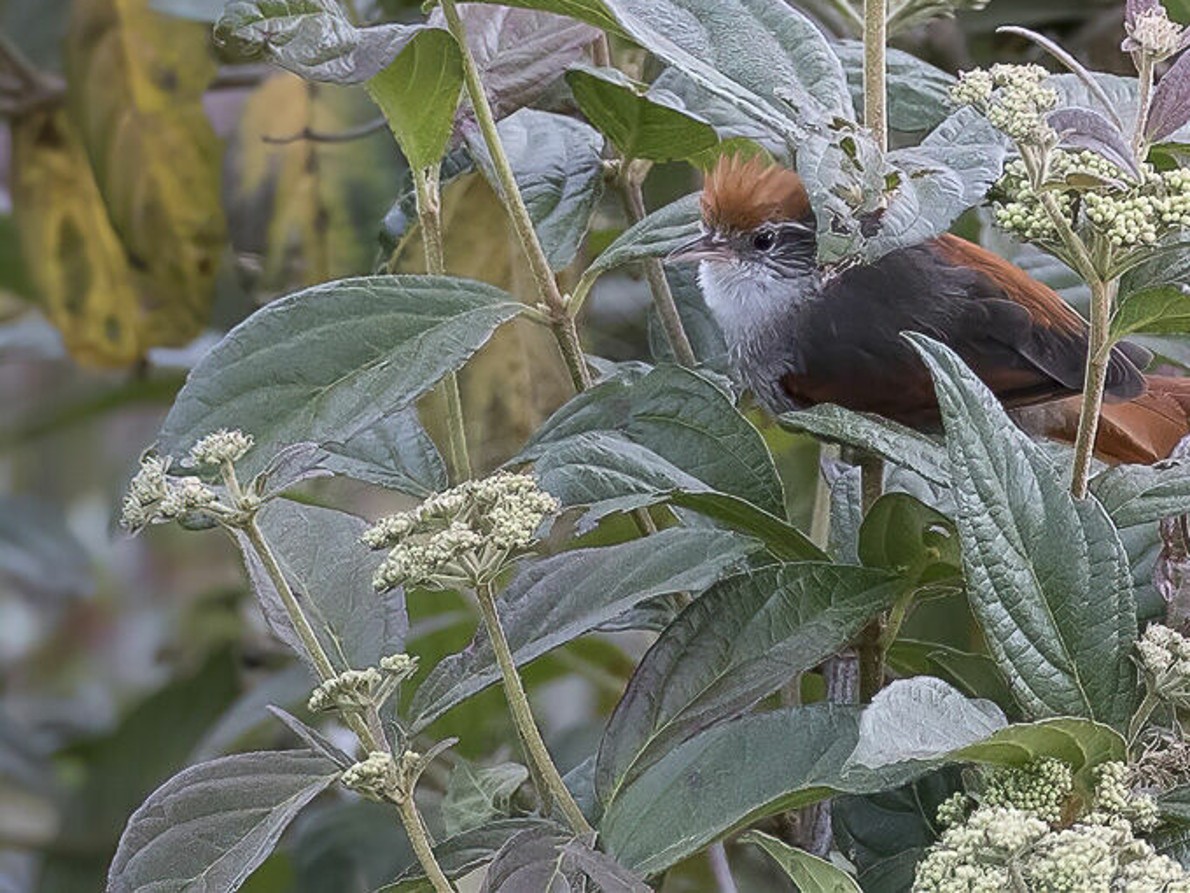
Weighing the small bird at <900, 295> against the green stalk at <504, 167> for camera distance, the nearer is the green stalk.
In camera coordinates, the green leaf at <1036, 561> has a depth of 55.6 centimeters.
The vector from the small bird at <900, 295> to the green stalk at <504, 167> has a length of 14.5 centimeters.
